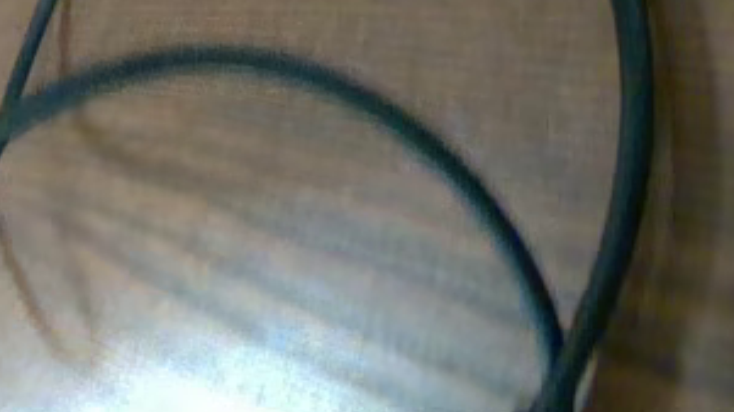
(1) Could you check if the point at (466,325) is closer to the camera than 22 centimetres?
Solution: yep
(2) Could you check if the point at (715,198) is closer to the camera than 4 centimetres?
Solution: nope
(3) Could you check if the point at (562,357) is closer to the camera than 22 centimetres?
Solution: yep
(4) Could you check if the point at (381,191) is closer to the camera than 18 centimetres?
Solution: yep
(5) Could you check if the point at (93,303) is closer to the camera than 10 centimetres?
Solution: nope
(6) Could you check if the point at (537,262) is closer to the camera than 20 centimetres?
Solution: yep
